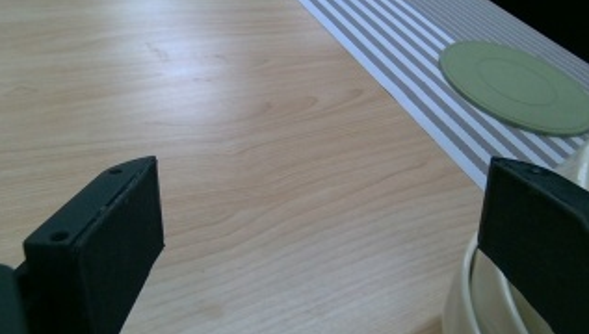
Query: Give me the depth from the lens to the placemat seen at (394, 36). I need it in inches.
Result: 17.8
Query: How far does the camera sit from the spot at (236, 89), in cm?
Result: 33.3
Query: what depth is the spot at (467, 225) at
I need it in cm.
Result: 27.7
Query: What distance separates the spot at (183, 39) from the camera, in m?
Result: 0.371
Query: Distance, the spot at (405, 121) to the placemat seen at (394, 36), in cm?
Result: 15.4
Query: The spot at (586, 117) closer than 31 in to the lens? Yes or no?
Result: yes
